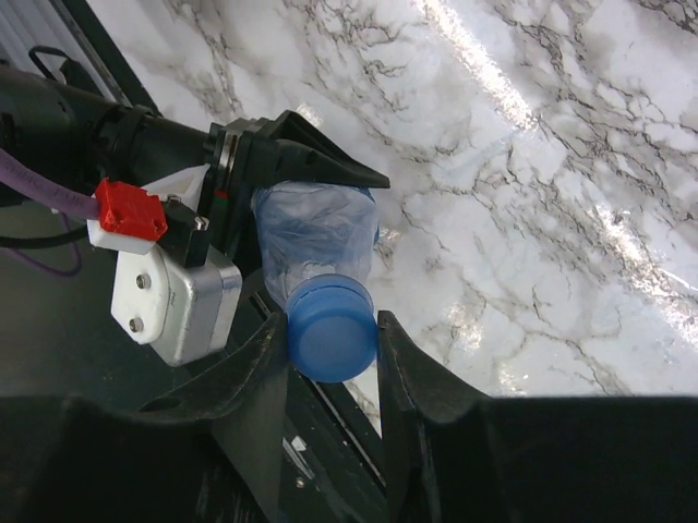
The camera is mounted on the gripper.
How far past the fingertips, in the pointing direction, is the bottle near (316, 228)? 66 millimeters
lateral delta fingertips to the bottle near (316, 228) left: 10 millimeters
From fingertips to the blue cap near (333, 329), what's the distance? 13 millimeters
